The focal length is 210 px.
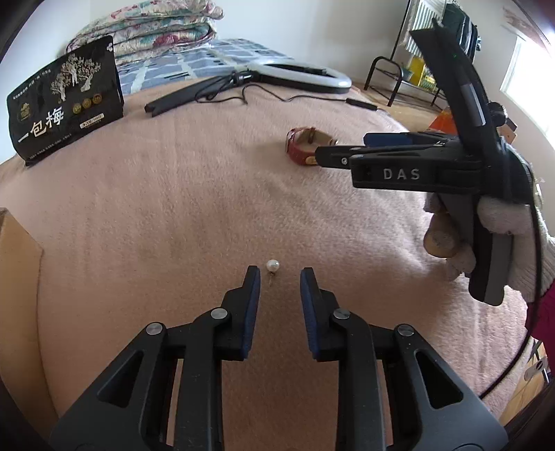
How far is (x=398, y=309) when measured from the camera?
135 millimetres

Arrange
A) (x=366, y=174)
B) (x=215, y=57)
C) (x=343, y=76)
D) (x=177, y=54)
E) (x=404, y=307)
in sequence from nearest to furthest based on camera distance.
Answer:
(x=366, y=174) → (x=404, y=307) → (x=343, y=76) → (x=215, y=57) → (x=177, y=54)

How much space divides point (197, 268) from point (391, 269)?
0.15 m

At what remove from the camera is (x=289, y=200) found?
18.4 cm

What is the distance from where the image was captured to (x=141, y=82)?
393mm

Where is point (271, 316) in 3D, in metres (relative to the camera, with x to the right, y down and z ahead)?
(-0.005, 0.061, 0.124)

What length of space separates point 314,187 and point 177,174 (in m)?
0.13

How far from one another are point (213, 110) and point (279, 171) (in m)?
0.16

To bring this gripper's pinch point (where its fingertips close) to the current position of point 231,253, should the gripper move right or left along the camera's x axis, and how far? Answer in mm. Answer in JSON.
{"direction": "left", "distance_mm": 33}

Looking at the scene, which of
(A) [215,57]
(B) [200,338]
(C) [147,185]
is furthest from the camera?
(A) [215,57]

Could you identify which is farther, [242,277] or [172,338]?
[242,277]

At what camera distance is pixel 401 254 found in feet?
0.54

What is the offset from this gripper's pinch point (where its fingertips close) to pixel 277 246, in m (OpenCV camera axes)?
(-0.001, -0.014, 0.025)

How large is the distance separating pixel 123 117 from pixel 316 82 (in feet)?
1.16

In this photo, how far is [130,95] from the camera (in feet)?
0.97

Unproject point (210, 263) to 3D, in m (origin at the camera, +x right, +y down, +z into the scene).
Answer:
(-0.047, 0.030, 0.140)

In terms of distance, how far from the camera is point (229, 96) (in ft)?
1.01

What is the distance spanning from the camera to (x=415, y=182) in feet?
0.32

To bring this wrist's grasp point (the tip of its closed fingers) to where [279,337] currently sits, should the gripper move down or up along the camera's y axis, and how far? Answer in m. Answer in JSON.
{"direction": "down", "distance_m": 0.038}

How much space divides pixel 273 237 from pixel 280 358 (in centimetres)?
8.7

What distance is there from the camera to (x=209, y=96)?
0.30 metres

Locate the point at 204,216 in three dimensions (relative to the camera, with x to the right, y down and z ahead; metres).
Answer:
(-0.058, -0.002, 0.162)

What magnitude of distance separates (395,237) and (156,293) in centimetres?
20.0

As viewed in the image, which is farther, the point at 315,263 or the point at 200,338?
the point at 315,263

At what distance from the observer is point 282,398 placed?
9.3cm

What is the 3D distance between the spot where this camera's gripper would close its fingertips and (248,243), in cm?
3.6

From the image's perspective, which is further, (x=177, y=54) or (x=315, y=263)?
(x=177, y=54)
